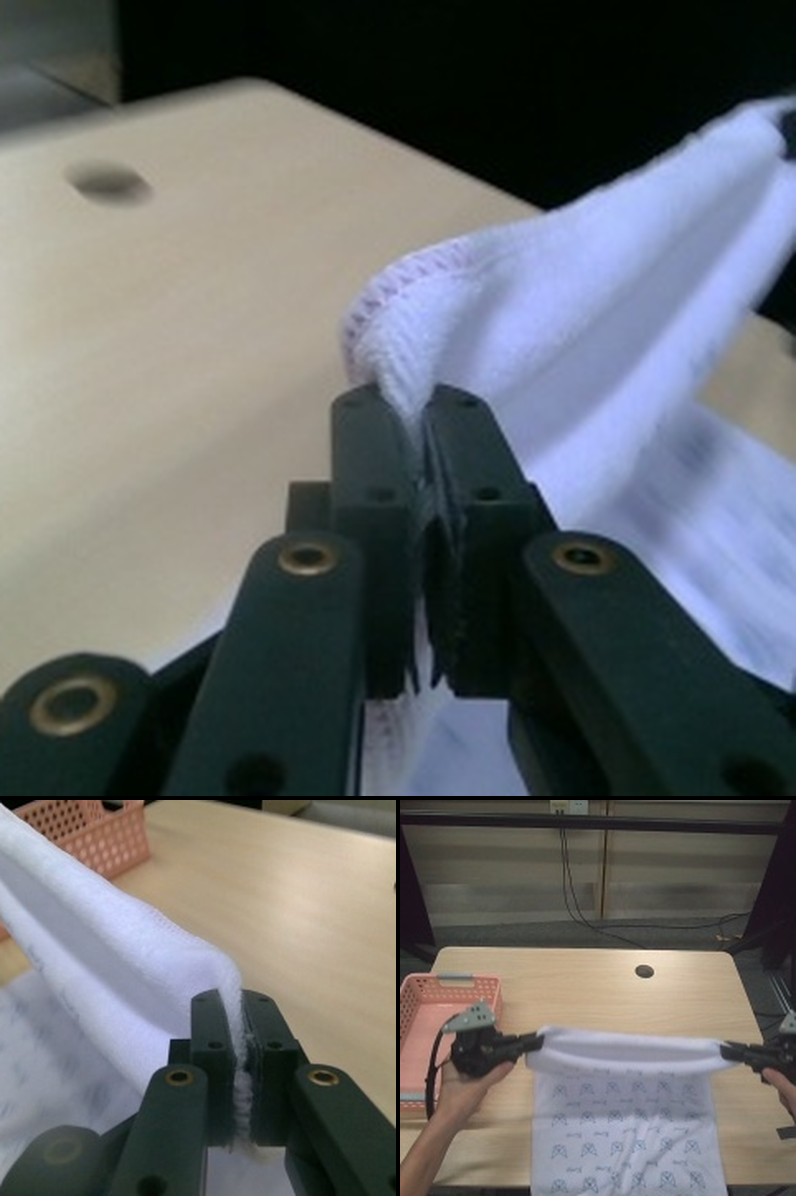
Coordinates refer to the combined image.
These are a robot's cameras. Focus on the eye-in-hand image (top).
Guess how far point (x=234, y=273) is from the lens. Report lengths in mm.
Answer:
426mm
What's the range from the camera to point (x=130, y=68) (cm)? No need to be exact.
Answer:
136cm
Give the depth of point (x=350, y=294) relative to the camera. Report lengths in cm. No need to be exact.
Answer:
44cm
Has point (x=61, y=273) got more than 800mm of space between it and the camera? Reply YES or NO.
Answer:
NO
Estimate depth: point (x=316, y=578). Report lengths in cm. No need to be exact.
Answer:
7cm
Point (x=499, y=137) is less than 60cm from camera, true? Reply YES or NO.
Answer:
NO
